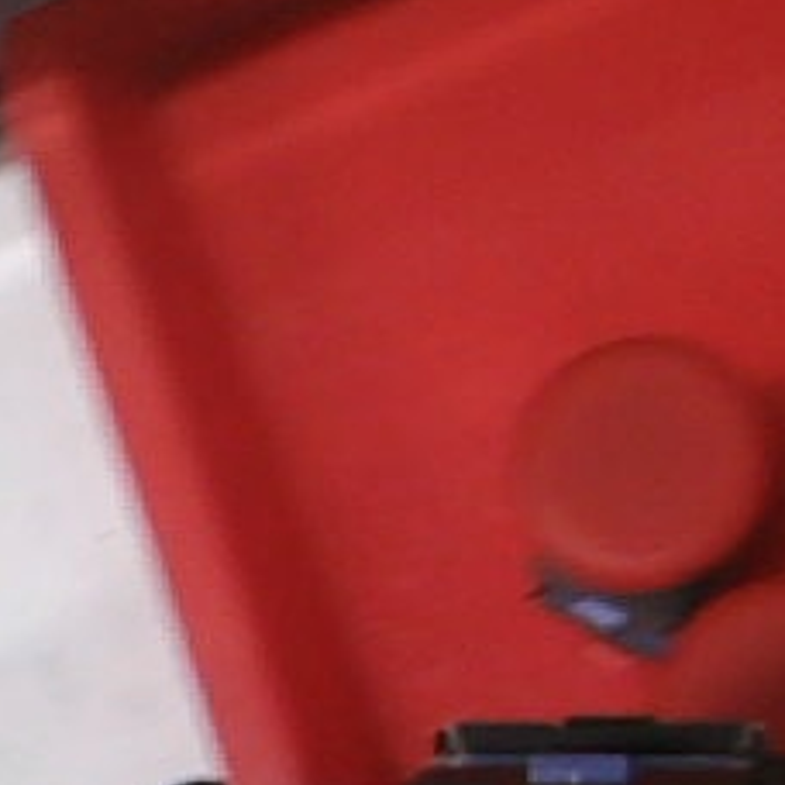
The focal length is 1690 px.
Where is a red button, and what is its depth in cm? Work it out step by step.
Position in the image: (645, 442)
Endpoints: (514, 466), (769, 466)
Size in the image = 769 - 514 = 255 px
Physical size: about 3.7 cm
Distance from the camera = focal length * physical size / size in the image = 1690 * 3.7 / 255 = 24.5 cm
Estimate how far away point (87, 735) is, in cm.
32.5
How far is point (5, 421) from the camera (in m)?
0.346
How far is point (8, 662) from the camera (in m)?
0.331
